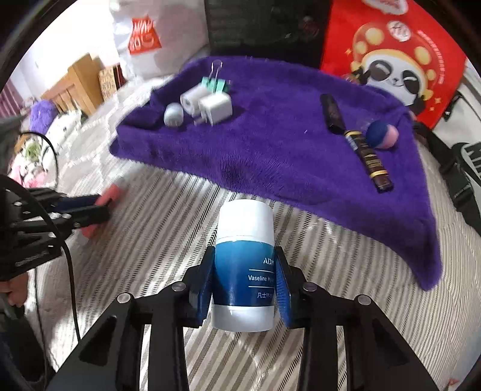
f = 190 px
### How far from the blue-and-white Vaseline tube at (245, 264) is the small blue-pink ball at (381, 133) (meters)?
0.192 meters

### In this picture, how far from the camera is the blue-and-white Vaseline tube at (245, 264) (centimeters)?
9.0 centimeters

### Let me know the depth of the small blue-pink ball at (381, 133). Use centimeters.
14.8 centimeters

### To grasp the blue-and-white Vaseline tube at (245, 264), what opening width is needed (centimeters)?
3.3 centimeters

